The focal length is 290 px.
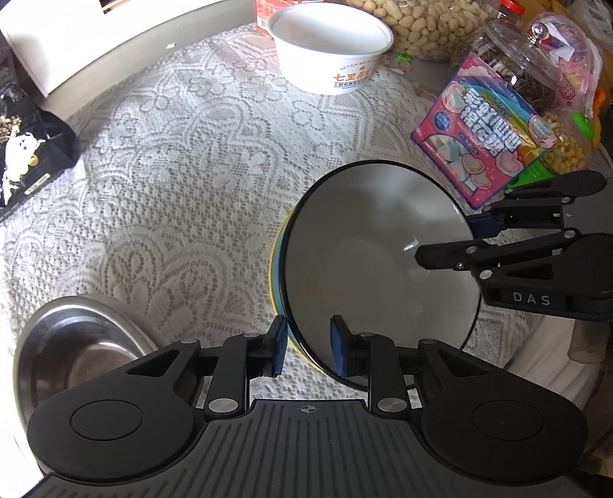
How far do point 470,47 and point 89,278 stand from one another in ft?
1.727

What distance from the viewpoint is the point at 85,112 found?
0.946 feet

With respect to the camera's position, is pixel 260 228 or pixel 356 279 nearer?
pixel 356 279

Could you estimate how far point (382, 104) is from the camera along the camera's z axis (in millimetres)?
317

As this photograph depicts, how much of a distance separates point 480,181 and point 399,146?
101mm

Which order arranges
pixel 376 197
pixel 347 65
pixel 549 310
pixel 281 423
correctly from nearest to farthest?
pixel 281 423, pixel 549 310, pixel 376 197, pixel 347 65

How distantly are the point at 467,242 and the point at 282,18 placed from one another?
1.093ft

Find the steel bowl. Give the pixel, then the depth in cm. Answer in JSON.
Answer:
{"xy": [77, 356], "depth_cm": 18.5}

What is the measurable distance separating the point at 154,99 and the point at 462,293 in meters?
0.404

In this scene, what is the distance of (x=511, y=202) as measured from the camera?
0.536ft

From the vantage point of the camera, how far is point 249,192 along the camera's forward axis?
0.272 meters

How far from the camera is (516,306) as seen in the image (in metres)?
0.115

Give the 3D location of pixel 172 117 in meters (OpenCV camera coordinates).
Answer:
(-0.164, -0.164, 0.293)

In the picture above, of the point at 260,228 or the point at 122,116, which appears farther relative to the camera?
the point at 122,116

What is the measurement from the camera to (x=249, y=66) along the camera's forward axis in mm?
327

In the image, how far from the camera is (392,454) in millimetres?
44

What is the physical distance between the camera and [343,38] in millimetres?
307

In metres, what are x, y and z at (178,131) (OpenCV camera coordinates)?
(-0.149, -0.140, 0.288)

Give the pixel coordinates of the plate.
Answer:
[276,264]
